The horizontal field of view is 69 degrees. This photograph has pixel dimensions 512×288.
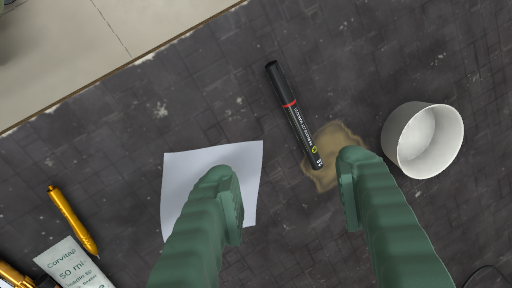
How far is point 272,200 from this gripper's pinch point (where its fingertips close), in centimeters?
21.3

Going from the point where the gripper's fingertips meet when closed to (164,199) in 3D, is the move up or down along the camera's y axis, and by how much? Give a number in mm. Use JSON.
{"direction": "down", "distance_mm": 31}

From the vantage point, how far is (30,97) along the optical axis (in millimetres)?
1026

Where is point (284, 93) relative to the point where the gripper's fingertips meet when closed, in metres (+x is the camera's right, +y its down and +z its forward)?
(0.009, -0.080, 0.151)

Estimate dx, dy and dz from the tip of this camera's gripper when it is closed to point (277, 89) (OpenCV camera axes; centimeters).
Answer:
(0.2, -8.4, 15.0)

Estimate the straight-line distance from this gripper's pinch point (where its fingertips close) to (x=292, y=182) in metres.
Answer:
0.21

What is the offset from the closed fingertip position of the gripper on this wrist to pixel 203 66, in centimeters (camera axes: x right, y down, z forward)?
(-7.2, -10.4, 13.3)

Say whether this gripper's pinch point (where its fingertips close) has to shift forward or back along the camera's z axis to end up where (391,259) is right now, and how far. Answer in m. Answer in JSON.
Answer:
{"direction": "back", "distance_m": 0.117}

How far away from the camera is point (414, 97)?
452 millimetres

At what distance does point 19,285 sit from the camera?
367 mm

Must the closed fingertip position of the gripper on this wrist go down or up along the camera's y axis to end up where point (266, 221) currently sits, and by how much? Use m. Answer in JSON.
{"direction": "down", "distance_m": 0.065}

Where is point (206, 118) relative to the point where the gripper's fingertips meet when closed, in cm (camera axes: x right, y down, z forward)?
(-7.1, -5.4, 15.1)

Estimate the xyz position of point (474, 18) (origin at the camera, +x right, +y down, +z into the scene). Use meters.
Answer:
(0.258, -0.148, 0.440)

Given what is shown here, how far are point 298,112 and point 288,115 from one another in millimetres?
11

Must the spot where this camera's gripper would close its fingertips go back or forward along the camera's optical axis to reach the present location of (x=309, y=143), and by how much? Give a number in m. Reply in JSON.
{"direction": "forward", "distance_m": 0.181}

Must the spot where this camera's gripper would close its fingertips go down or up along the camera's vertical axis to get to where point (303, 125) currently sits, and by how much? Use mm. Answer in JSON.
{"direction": "up", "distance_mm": 48}

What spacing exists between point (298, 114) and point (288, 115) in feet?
0.04

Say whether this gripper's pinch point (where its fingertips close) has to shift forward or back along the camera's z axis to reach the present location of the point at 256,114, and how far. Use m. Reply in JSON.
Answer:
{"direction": "forward", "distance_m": 0.166}

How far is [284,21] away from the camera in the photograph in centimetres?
37.3

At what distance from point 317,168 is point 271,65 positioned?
0.13 meters
